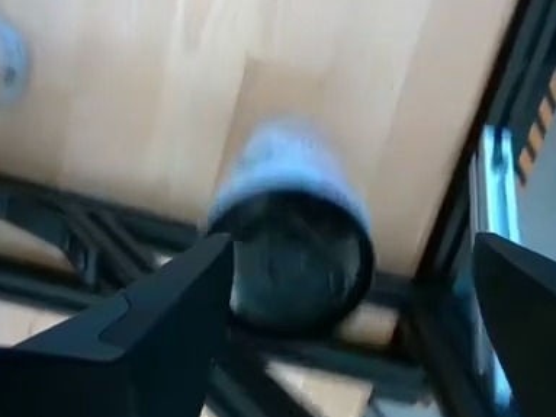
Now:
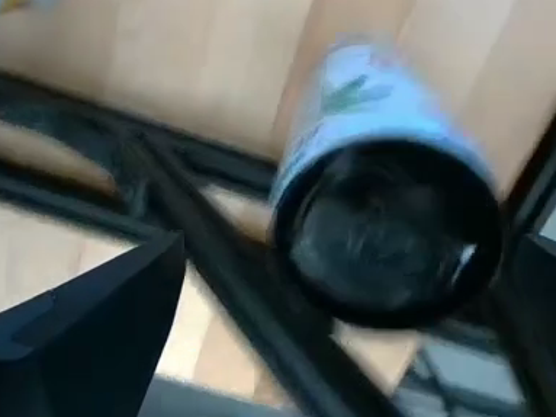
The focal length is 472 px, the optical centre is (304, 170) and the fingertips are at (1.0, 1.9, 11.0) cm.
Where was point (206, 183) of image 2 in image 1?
[151, 252]
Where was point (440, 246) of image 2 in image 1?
[331, 267]
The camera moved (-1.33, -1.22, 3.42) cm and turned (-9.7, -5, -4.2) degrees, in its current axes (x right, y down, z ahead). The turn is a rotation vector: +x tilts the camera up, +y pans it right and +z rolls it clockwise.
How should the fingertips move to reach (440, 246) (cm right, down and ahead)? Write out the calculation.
Same point in image 1: (331, 267)
Lens distortion: small
Without the rotation = (331, 267) rotated by (9.7, 5, 4.2) degrees = (368, 189)
Shift in x = 368 − 440 = -72 px
Pixels from centre = 368 − 304 = 64 px
Depth = (focal length × move right − pixels from centre × move ahead) / shift = (472 × (-1.33) − 64 × 3.42) / (-72) = (-627.76 − 218.88) / (-72) = -846.64 / (-72) = 11.8 cm
Right of the camera = (x − centre x) × depth / focal length = (440 − 304) × 11.8 / 472 = 3.4 cm
Down from the camera = (y − centre y) × depth / focal length = (246 − 170) × 11.8 / 472 = 1.9 cm
Offset = (right, down, depth) − fingertips = (3.4, 1.9, 11.8) − (1.0, 1.9, 11.0) = (2.4, 0.0, 0.8) cm
Between the fingers? maybe
